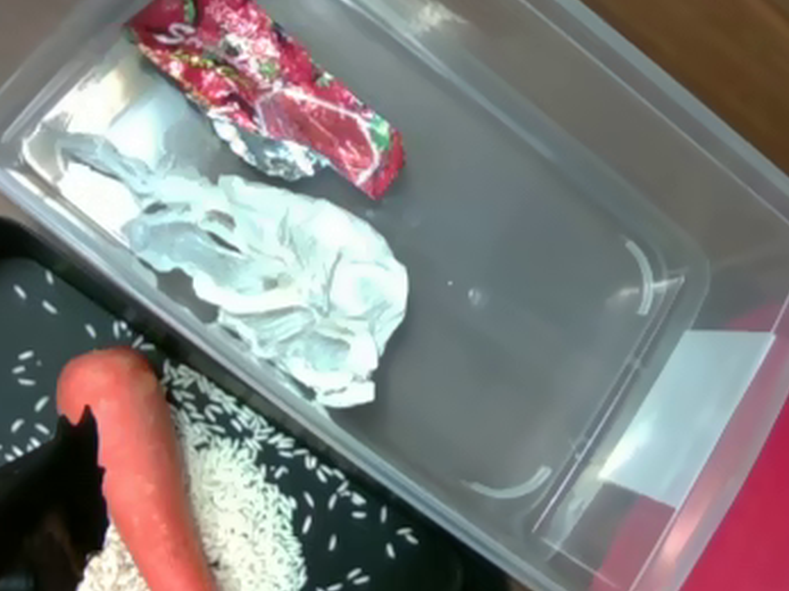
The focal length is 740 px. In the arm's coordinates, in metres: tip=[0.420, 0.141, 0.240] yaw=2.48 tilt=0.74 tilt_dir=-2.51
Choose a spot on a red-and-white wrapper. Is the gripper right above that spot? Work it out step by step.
Red-and-white wrapper: pixel (264, 92)
Going straight down, the gripper lands at: (337, 429)
Offset right in the image ≈ -0.034 m
Offset up in the image ≈ 0.148 m
Image right, in the arm's axes = (cos(yaw), sin(yaw)) = (cos(2.48), sin(2.48)) = (-0.789, 0.614)
Image up, in the arm's axes = (-sin(yaw), cos(yaw)) = (-0.614, -0.789)
Move = offset right × image right + offset up × image up = -0.034 × (-0.789, 0.614) + 0.148 × (-0.614, -0.789) = (-0.064, -0.138) m
Target = tip + move = (0.420, 0.141) + (-0.064, -0.138) = (0.356, 0.003) m
Distance to move = √((-0.064)² + (-0.138)²) = 0.152 m
Lined up (within 0.02 m)? 0.152 ≥ 0.02, so no
